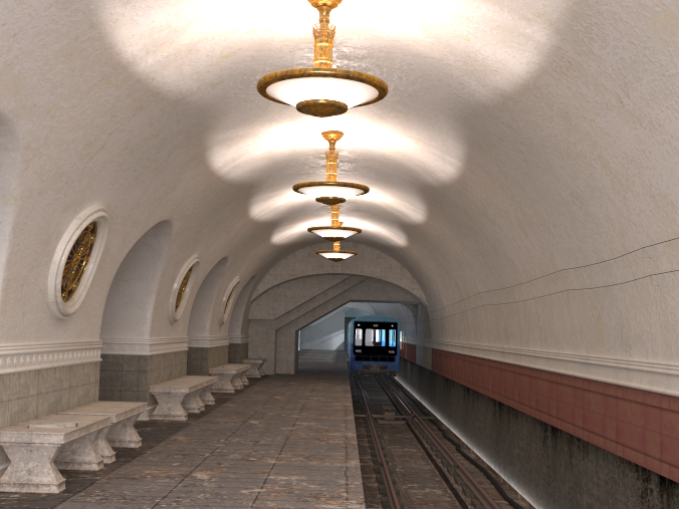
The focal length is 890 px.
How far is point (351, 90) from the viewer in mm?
6620

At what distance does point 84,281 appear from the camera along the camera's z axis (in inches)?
373

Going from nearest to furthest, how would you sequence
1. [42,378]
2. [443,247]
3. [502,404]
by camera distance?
[42,378] < [502,404] < [443,247]

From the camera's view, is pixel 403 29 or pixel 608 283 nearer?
pixel 403 29

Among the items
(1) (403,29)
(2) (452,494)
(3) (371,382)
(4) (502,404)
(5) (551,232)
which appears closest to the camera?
(1) (403,29)

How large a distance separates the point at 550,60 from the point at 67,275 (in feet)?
17.0

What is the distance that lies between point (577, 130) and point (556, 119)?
9.9 inches

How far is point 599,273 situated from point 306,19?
3.84 metres

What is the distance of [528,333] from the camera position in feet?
41.7

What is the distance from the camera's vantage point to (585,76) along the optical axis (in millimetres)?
6546

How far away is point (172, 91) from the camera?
8.22m

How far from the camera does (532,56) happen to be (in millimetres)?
6886

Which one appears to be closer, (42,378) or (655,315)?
(655,315)

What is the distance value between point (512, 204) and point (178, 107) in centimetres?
432

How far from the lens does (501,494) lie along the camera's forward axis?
43.8ft

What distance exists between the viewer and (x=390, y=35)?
25.4 ft

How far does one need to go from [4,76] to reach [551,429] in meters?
8.43

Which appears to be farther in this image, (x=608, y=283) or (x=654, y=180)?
(x=608, y=283)

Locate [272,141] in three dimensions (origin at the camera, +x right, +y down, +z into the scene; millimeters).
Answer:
(-877, -1487, 11701)

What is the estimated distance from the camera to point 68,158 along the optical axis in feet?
25.1

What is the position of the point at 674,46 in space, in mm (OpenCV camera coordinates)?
(1958, -1215, 5281)

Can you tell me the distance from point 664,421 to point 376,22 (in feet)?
13.4

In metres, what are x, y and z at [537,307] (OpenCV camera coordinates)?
(2.65, 0.71, 11.93)
